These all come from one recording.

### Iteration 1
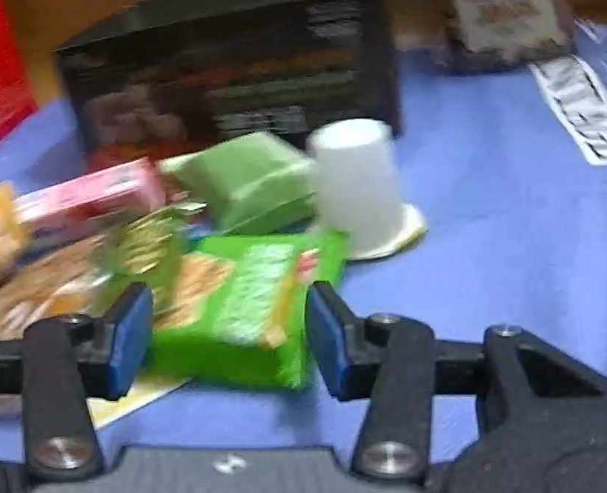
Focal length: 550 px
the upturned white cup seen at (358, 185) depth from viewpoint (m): 0.212

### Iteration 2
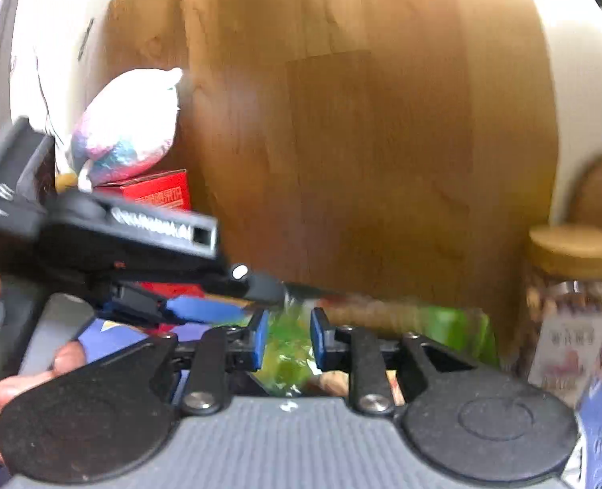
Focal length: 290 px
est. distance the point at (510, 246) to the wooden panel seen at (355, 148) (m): 0.194
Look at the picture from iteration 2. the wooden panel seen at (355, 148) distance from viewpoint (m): 0.290

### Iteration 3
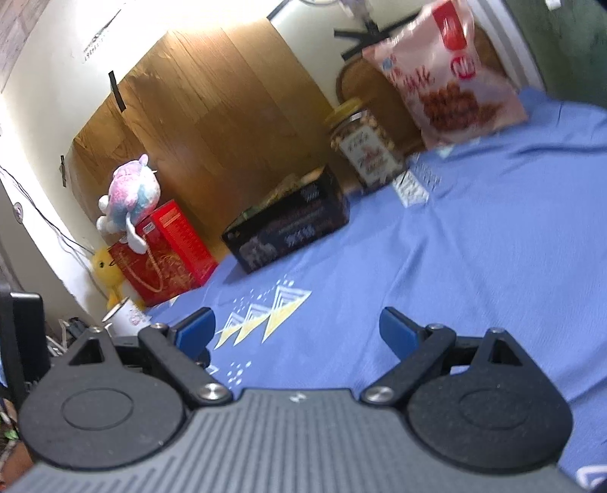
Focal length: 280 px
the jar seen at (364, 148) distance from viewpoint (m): 0.445
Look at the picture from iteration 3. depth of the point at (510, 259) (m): 0.171
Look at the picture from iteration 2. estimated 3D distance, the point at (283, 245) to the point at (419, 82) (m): 0.250
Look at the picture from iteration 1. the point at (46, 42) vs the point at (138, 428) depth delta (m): 0.306
